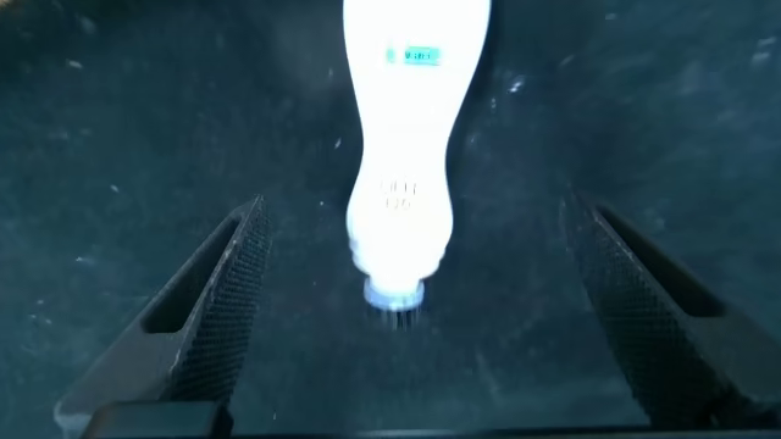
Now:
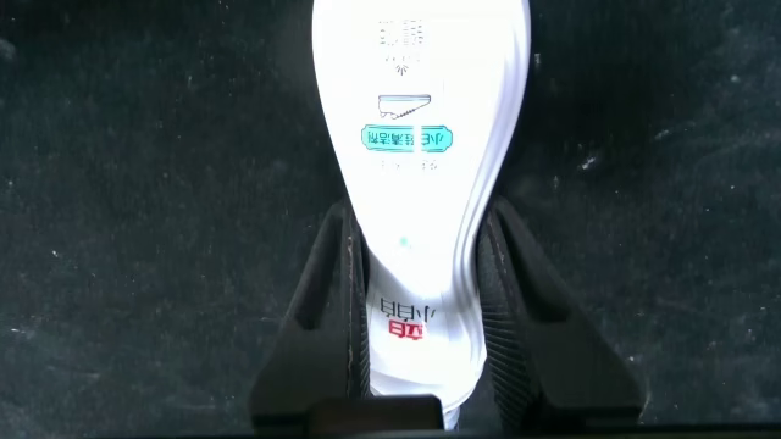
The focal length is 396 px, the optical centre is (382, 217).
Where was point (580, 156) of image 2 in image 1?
[510, 82]
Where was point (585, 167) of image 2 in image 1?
[513, 90]
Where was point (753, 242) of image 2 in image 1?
[646, 141]
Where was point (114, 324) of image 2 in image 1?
[158, 248]
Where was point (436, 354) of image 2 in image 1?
[412, 230]
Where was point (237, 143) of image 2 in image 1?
[255, 86]
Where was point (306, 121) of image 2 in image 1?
[306, 66]
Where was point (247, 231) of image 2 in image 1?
[264, 158]
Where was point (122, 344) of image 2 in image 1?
[165, 266]
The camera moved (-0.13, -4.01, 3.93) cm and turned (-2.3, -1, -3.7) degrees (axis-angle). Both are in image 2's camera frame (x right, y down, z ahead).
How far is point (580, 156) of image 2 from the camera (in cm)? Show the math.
Match in image 1: (510, 82)
Lens distortion: small
Corrected for the turn = (510, 82) rotated by (2.3, 1, 3.7) degrees = (529, 72)
Parallax in y = 72 - 156 = -84 px
Pixels from centre = 72 - 217 = -145 px
Depth = (focal length * move down - pixels from centre * move ahead) / parallax = (396 * (-4.01) - (-145) * 3.93) / (-84) = (-1587.96 - (-569.85)) / (-84) = -1018.11 / (-84) = 12.1 cm
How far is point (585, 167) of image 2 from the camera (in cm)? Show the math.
Match in image 1: (513, 90)
Lens distortion: small
Corrected for the turn = (513, 90) rotated by (2.3, 1, 3.7) degrees = (531, 81)
Parallax in y = 81 - 167 = -86 px
Pixels from centre = 81 - 217 = -136 px
Depth = (focal length * move down - pixels from centre * move ahead) / parallax = (396 * (-4.01) - (-136) * 3.93) / (-86) = (-1587.96 - (-534.48)) / (-86) = -1053.48 / (-86) = 12.2 cm
